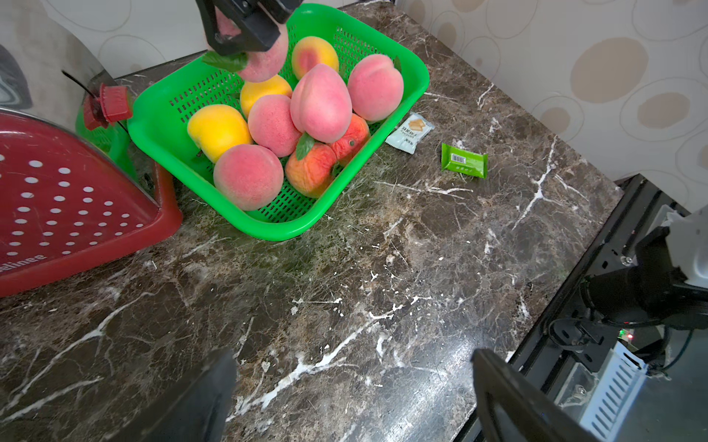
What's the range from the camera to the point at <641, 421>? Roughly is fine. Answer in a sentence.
It's about 31 cm away.

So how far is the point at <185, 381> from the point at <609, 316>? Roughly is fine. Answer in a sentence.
It's about 48 cm.

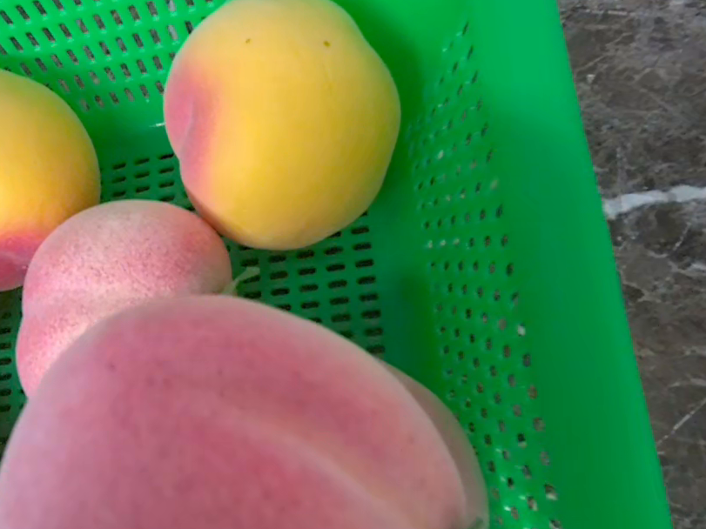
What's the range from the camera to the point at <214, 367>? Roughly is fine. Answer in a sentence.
It's about 7 cm away.

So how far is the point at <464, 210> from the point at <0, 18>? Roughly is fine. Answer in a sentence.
It's about 18 cm.

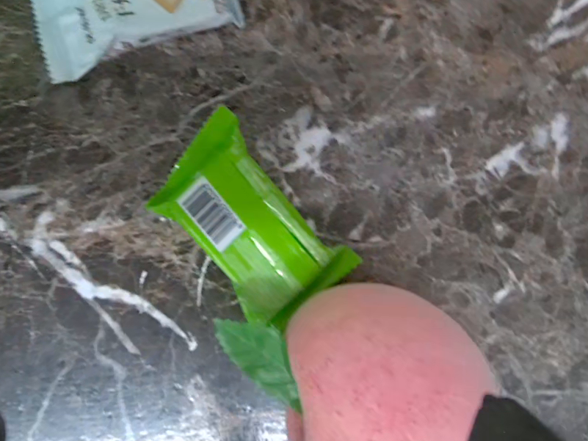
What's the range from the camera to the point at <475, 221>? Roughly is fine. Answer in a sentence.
It's about 24 cm away.

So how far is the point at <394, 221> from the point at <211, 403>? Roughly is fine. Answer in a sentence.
It's about 11 cm.

